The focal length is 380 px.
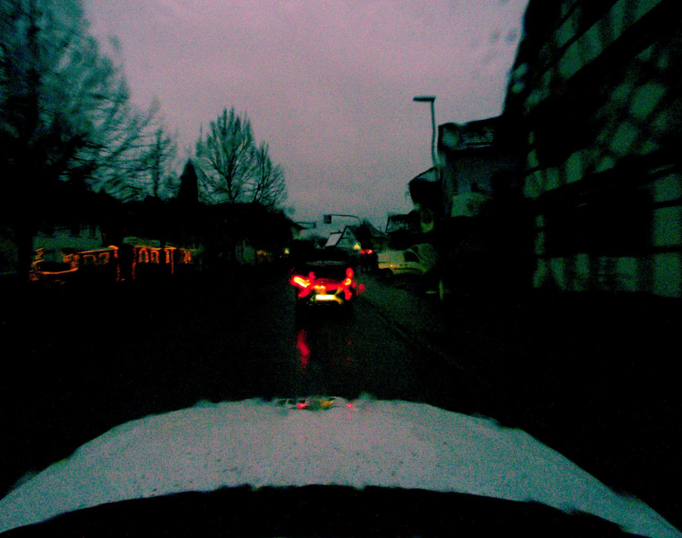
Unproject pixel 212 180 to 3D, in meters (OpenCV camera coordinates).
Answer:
(-8.78, -5.93, 24.74)

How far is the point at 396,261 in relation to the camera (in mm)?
25327

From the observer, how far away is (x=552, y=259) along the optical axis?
1012cm

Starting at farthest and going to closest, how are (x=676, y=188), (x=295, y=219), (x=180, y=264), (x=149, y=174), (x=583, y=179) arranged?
(x=295, y=219) → (x=180, y=264) → (x=149, y=174) → (x=583, y=179) → (x=676, y=188)

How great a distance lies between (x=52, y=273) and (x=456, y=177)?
19.5 m

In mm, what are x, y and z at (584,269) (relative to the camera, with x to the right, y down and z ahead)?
(5166, -16, 8786)

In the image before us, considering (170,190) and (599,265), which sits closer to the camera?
(599,265)

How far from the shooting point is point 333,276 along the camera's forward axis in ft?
33.8

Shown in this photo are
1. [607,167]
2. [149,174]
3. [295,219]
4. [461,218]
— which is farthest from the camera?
[295,219]

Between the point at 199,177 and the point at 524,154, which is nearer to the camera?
the point at 524,154

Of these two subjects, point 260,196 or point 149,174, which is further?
point 260,196

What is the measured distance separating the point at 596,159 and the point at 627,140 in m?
0.94

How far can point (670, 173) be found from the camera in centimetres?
654

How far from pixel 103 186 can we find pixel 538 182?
13.3 meters

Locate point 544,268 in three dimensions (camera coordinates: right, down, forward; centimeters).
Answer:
(525, -2, 1061)

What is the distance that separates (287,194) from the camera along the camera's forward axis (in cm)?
2694

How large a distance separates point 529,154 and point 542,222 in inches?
75.4

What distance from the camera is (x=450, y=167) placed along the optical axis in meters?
20.5

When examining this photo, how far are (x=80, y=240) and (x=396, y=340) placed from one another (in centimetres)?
3743

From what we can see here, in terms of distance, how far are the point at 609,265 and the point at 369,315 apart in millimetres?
5188

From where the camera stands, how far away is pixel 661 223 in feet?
22.2

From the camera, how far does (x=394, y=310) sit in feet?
36.4

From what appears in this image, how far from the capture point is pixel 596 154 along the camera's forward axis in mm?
8113
